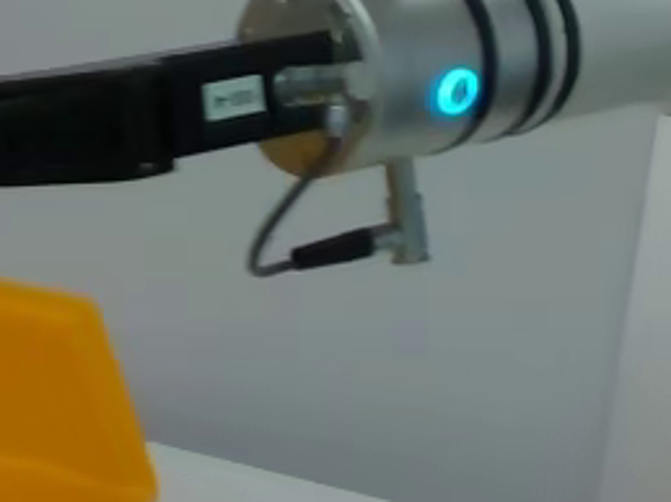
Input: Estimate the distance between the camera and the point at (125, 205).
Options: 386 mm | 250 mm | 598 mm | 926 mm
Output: 926 mm
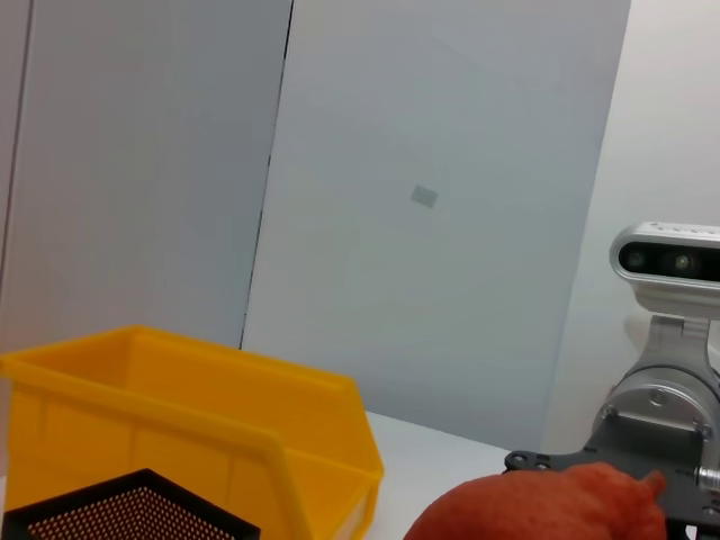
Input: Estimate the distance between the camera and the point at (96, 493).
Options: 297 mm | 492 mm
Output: 297 mm
